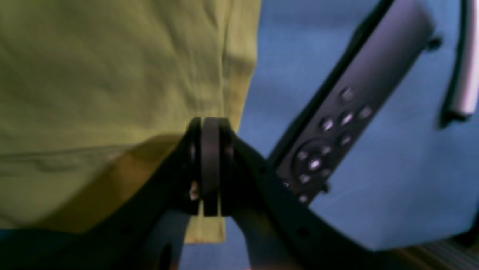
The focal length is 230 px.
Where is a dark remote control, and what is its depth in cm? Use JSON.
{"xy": [390, 41], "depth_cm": 13.5}
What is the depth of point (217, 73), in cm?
12.5
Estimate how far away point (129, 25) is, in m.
0.108
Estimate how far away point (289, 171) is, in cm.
14.7
